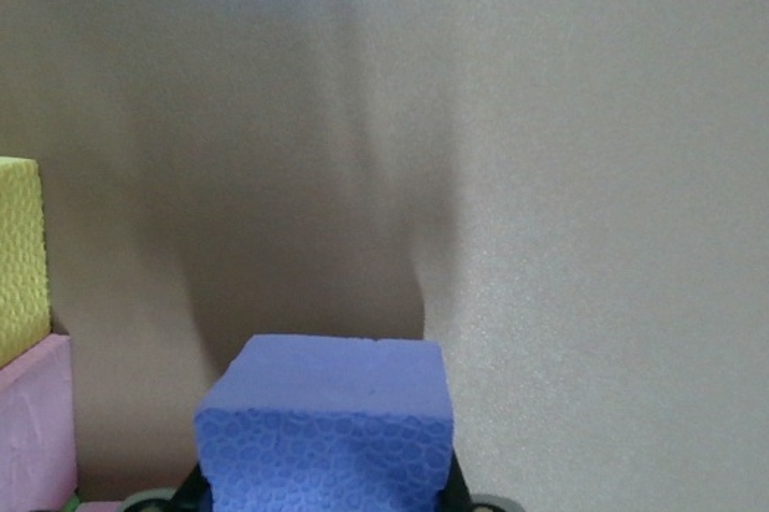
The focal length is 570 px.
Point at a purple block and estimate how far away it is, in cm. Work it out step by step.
Location: (324, 433)
Opposite edges: (205, 474), (447, 474)
Size in the image = 447 − 205 = 242 px
Real size ≈ 5.5 cm
Depth = focal length × real size ÷ size in the image = 570 × 5.5 ÷ 242 = 13.0 cm
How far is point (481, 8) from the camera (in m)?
0.16
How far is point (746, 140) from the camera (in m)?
0.17
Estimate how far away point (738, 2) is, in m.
0.16
